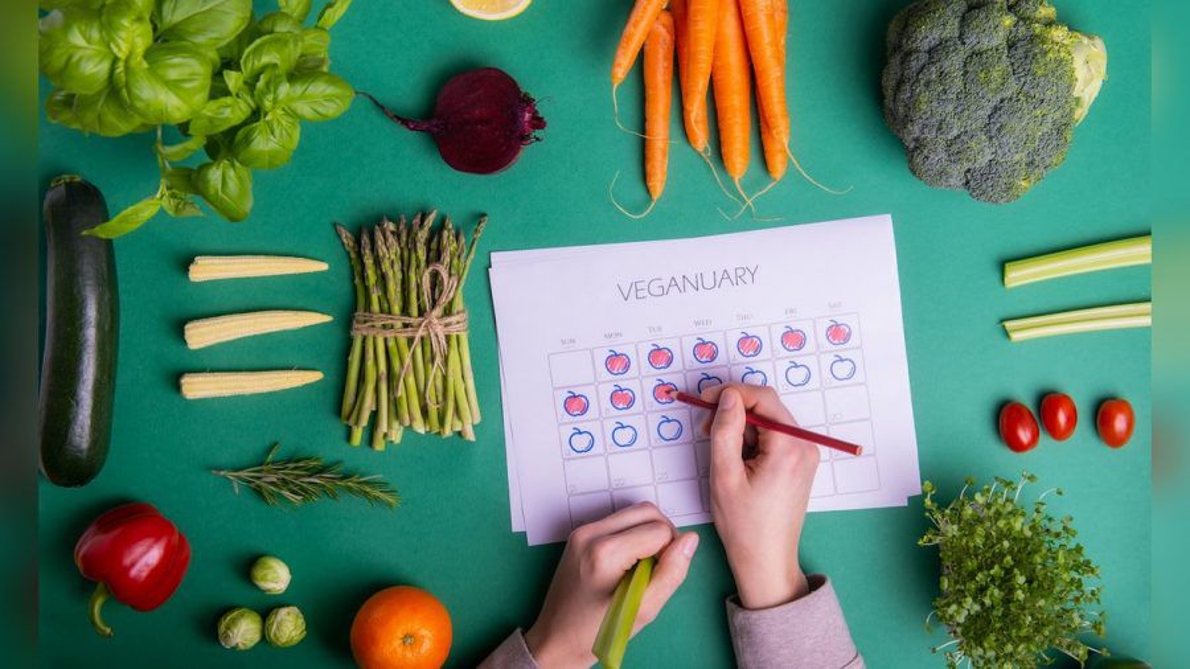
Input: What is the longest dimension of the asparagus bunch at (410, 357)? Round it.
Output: 7 inches.
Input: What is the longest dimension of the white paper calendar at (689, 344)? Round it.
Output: 12 inches.
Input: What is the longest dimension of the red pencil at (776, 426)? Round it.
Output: 6 inches.
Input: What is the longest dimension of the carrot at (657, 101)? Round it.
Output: 6 inches.
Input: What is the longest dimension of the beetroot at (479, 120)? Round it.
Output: 5 inches.
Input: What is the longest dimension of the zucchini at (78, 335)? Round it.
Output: 8 inches.
